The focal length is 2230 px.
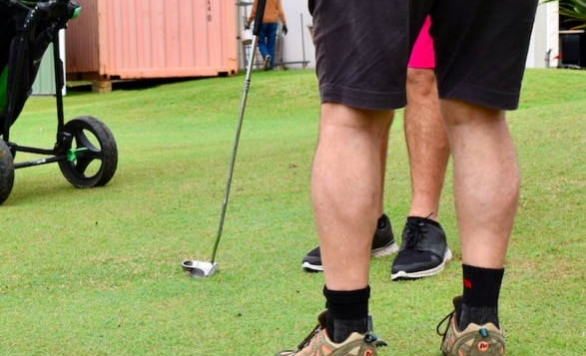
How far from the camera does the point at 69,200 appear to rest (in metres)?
12.3

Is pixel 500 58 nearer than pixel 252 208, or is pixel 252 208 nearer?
pixel 500 58

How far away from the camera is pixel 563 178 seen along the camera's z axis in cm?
1057

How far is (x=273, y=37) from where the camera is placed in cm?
3903

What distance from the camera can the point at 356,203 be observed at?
5.22 meters

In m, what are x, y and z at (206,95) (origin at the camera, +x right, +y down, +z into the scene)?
(-1.09, -1.04, 27.91)

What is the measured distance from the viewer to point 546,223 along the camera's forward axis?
894cm

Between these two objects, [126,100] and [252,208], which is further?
[126,100]

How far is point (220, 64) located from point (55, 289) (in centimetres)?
3168

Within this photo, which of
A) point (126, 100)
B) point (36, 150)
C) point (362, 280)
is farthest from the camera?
point (126, 100)

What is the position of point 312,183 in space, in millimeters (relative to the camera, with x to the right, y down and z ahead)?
(48, 14, 5360)

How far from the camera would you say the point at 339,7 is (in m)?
5.19

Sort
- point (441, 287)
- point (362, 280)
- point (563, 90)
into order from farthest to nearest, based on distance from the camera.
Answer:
1. point (563, 90)
2. point (441, 287)
3. point (362, 280)

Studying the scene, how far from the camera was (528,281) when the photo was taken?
23.9ft

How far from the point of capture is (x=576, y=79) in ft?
79.1

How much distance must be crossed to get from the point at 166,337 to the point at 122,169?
29.4 ft

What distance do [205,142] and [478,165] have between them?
44.3ft

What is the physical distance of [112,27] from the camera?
3796 cm

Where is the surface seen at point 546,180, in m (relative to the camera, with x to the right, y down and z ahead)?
(1.20, 0.01, 10.55)

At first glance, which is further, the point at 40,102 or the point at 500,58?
the point at 40,102

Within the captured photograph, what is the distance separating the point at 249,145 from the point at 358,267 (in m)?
11.6

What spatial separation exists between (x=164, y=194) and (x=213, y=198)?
651 mm

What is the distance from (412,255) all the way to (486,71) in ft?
8.21
